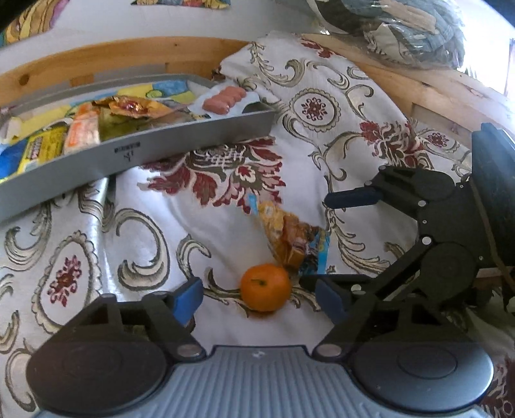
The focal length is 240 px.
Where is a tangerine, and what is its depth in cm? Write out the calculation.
Position in the image: (265, 286)
Edges: (240, 292), (291, 283)
Apparent size = √((291 − 240)² + (292 − 283)²) = 52 px
True size ≈ 3.7 cm
Depth = focal length × true size / apparent size = 240 × 3.7 / 52 = 17.1 cm
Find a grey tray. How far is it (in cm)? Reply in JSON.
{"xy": [65, 173], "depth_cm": 14.2}
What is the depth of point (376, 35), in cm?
33.0
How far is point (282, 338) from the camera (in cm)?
15.4
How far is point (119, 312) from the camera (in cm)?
7.5
